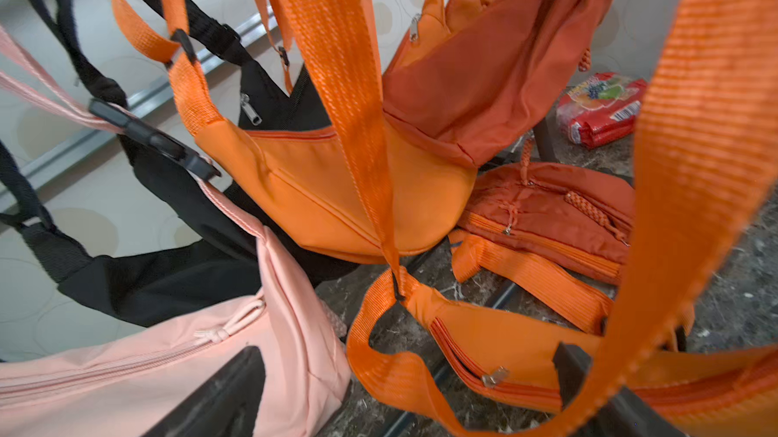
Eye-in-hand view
The orange strap at x=579, y=302 sideways from the fingers: how far? Round it. Right 19 cm.
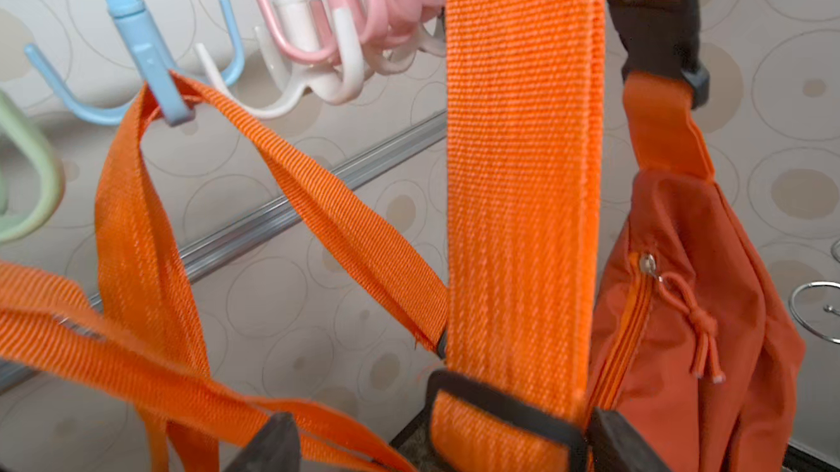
The blue hook at x=129, y=13 sideways from the fingers: how far? Round it. Left 11 cm.
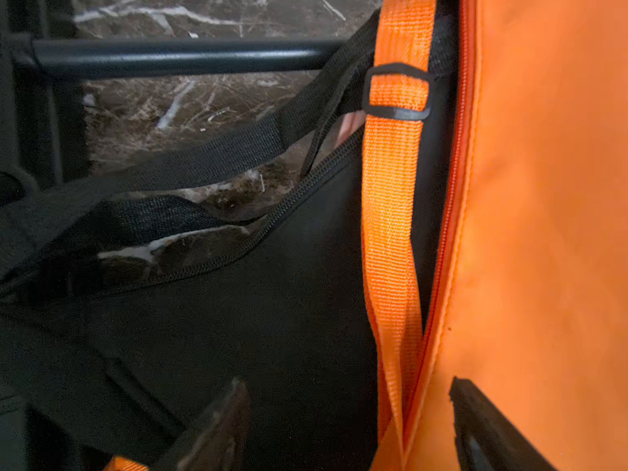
The strap at x=391, y=141 sideways from the fingers: how far? Round it. Right 2 cm.
